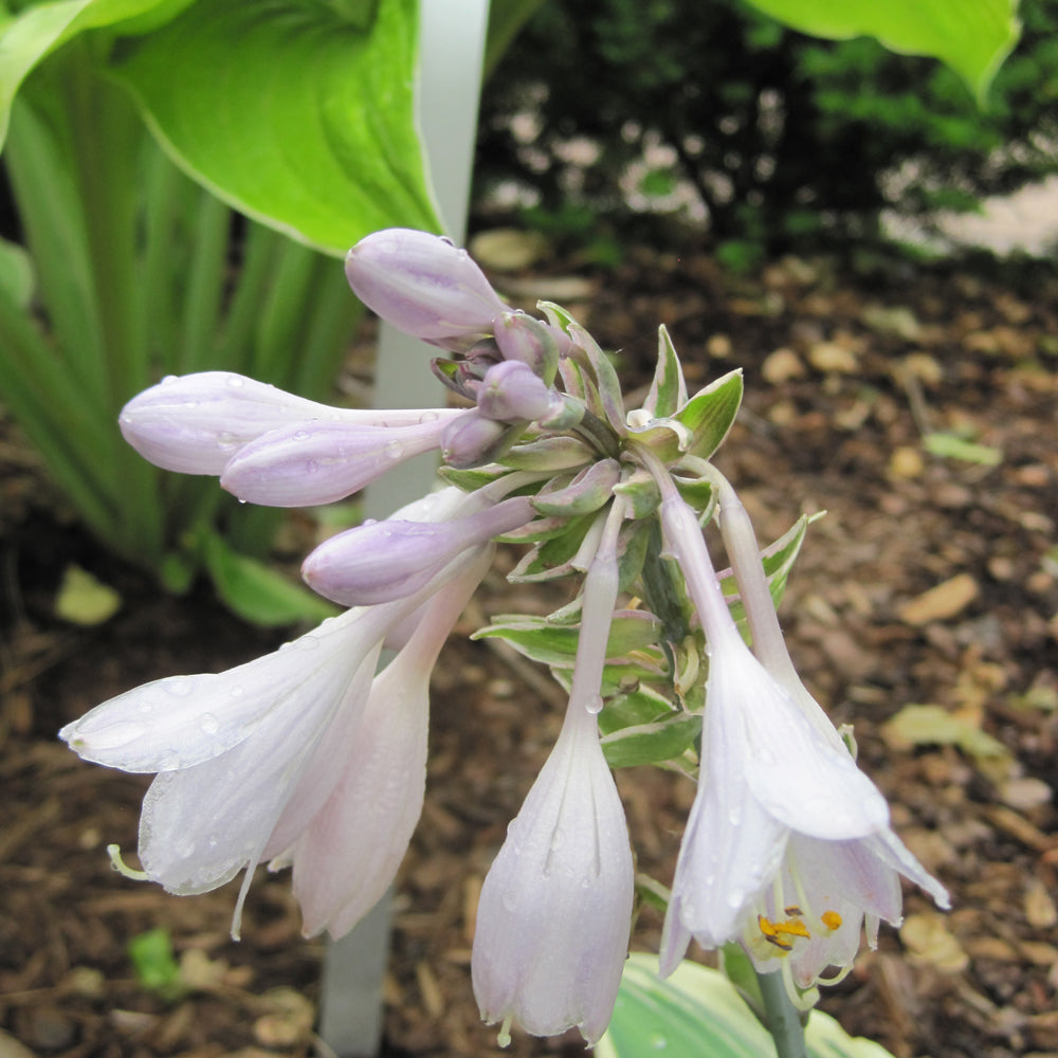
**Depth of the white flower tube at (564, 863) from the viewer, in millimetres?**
Maybe 159 millimetres.

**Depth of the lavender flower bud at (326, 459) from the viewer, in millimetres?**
Maybe 167 millimetres.

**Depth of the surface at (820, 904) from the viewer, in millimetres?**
Maybe 171 millimetres.

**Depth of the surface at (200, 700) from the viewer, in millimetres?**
Maybe 167 millimetres.

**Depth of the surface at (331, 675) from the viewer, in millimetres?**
Maybe 174 millimetres.

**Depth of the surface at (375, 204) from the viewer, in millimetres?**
Maybe 242 millimetres.

